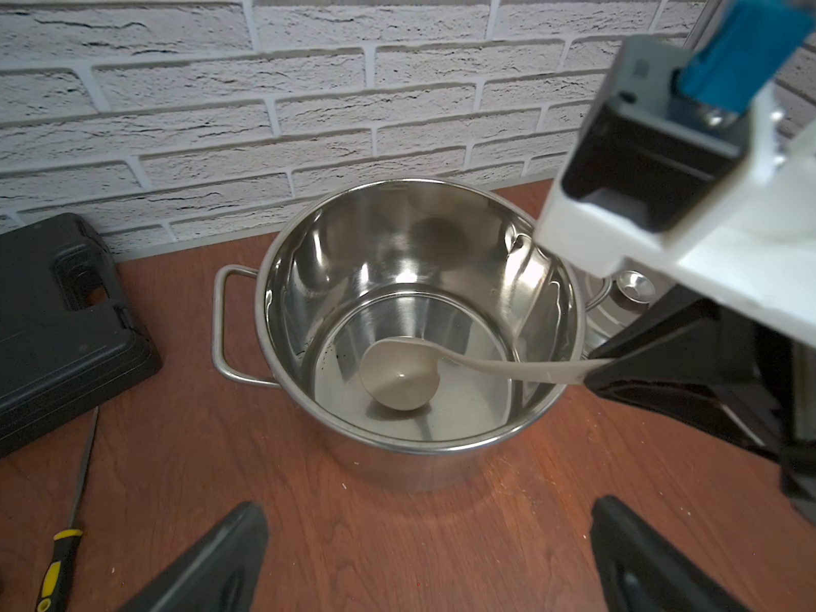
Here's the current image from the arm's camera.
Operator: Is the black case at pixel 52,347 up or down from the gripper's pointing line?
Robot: For pointing at the black case at pixel 52,347, the required vertical shift in the gripper's frame is down.
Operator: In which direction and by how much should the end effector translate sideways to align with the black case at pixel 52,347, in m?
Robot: Something like 0.363 meters to the left.
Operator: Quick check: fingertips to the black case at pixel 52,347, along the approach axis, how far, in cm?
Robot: The black case at pixel 52,347 is 21.8 centimeters ahead.
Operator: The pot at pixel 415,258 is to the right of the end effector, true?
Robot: No.
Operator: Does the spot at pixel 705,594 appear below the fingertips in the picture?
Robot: Yes.
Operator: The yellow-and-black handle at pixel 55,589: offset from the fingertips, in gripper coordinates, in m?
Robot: You'd move 0.302 meters to the left, 0.220 meters down and 0.090 meters forward.
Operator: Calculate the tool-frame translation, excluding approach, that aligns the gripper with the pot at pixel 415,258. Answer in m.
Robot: Aligning the claw with the pot at pixel 415,258 in the tool frame takes 0.018 meters to the left and 0.044 meters down.
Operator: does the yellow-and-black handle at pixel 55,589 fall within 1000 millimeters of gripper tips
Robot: Yes.
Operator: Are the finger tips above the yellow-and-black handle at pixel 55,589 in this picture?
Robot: Yes.
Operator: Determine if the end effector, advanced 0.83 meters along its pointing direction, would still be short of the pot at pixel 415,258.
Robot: No.
